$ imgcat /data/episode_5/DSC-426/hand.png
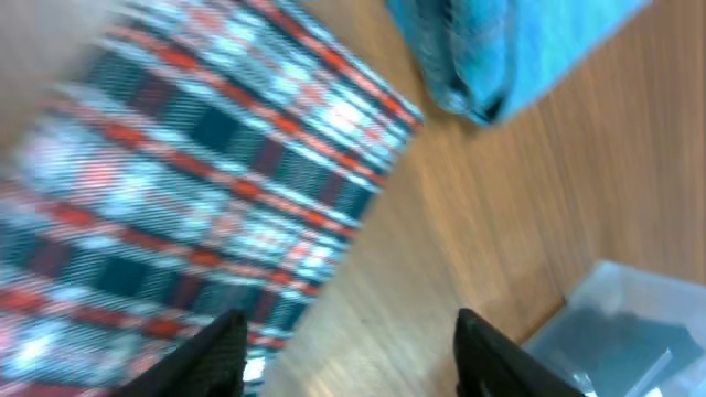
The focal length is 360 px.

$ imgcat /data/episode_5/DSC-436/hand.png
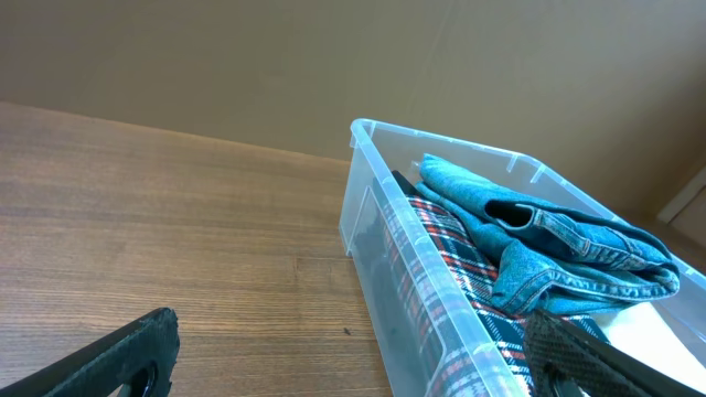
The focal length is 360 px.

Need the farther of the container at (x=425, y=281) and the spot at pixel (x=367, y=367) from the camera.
the spot at pixel (x=367, y=367)
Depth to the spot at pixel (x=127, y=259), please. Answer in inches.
about 12.5 inches
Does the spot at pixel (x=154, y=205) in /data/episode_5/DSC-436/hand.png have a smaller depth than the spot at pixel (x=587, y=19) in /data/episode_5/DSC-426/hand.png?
no
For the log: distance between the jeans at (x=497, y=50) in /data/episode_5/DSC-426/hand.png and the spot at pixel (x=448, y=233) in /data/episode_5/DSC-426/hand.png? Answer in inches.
about 5.5 inches
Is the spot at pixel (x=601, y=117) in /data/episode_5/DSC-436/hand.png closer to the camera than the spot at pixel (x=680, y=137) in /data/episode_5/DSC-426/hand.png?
no
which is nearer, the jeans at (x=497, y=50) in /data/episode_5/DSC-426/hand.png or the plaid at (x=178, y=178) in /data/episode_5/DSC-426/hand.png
the plaid
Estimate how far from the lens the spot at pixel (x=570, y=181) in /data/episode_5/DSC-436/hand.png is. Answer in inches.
about 30.3 inches
